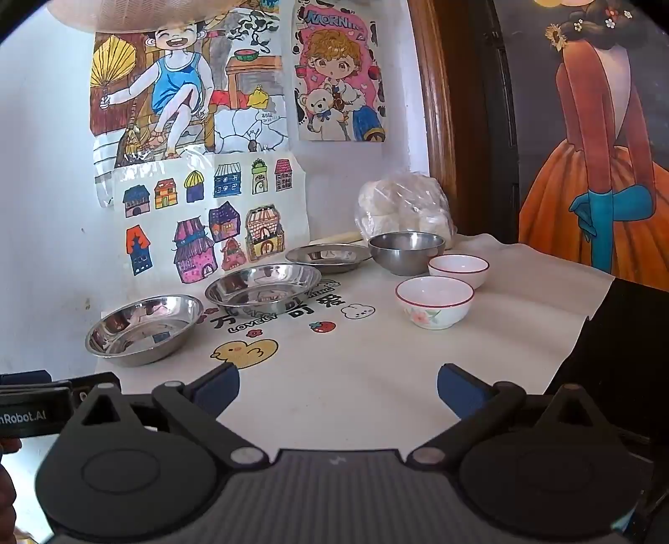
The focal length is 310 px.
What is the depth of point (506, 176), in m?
0.752
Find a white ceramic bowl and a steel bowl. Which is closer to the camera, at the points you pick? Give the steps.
White ceramic bowl: at (477, 274), depth ≈ 36.3 cm
Steel bowl: at (405, 254), depth ≈ 43.7 cm
Comparison: 36.3 < 43.7
Closer to the camera: white ceramic bowl
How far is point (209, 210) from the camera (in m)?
0.487
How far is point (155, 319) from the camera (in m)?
0.379
